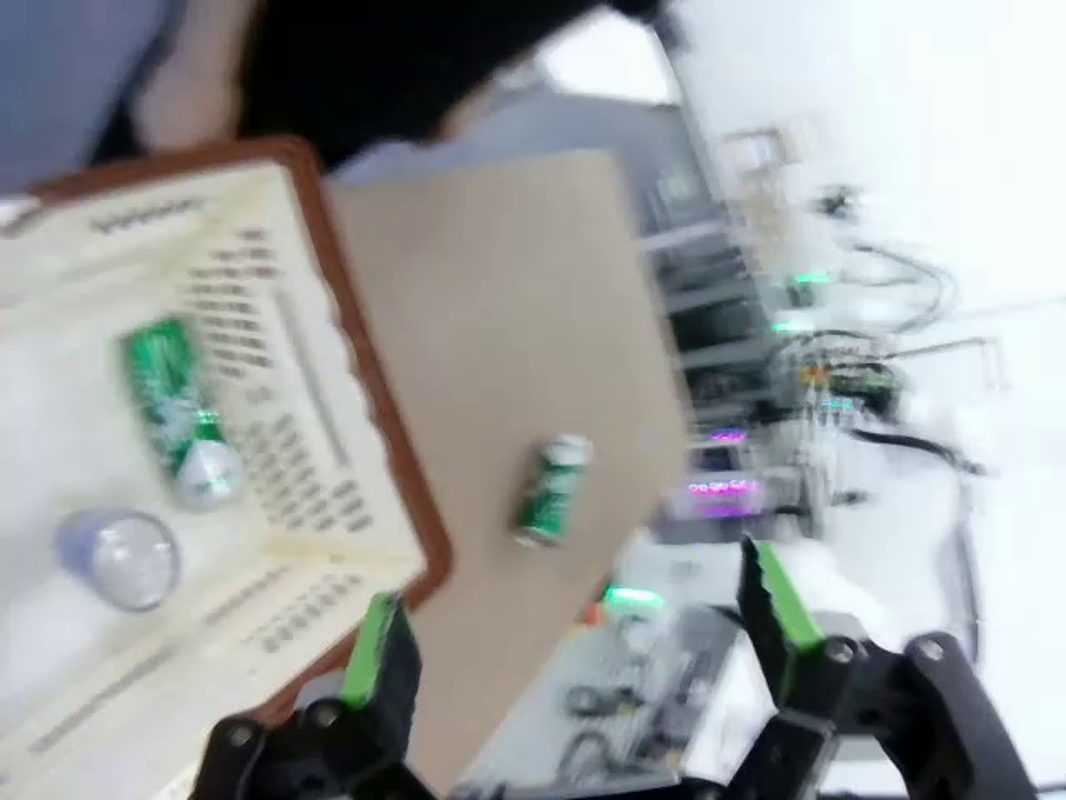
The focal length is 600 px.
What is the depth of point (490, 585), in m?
0.646
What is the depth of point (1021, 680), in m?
2.028
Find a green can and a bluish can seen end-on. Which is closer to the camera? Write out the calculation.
Green can: pixel (550, 487), depth ≈ 68.8 cm
Bluish can seen end-on: pixel (117, 559), depth ≈ 23.6 cm
Depths: 23.6 < 68.8
Answer: bluish can seen end-on
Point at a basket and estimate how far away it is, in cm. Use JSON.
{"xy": [358, 419], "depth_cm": 30.9}
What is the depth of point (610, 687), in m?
1.050
